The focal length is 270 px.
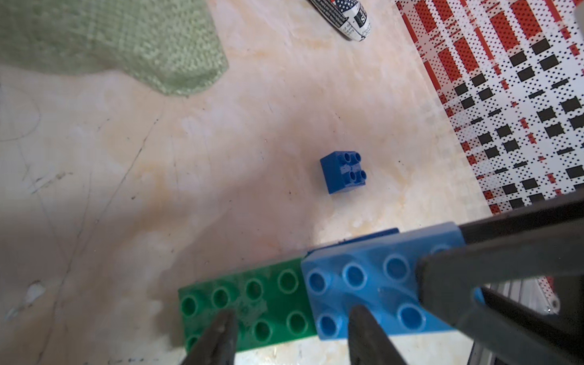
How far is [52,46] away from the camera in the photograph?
0.061 metres

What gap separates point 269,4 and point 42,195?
24.2 centimetres

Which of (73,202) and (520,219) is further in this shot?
(73,202)

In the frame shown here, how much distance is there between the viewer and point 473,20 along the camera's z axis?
0.513m

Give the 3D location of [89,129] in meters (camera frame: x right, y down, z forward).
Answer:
(-0.104, -0.026, 0.136)

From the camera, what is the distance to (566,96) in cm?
46.6

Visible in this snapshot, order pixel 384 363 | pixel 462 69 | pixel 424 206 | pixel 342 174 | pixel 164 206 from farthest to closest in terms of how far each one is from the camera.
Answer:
pixel 462 69
pixel 424 206
pixel 342 174
pixel 164 206
pixel 384 363

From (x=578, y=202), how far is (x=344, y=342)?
16.1 cm

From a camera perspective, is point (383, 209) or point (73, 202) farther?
point (383, 209)

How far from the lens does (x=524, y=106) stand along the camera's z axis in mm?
504

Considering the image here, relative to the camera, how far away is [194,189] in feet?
0.536

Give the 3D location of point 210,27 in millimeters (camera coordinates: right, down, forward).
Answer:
(-25, -45, 81)

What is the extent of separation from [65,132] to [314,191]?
6.55 inches

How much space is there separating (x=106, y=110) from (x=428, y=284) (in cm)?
16.8

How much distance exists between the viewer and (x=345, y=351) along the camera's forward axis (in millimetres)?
204

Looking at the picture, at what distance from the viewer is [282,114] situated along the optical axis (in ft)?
0.758

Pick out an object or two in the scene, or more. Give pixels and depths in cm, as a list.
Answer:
- loose dark blue square brick (343, 171): 23.4 cm

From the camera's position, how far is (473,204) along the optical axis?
47.4 cm
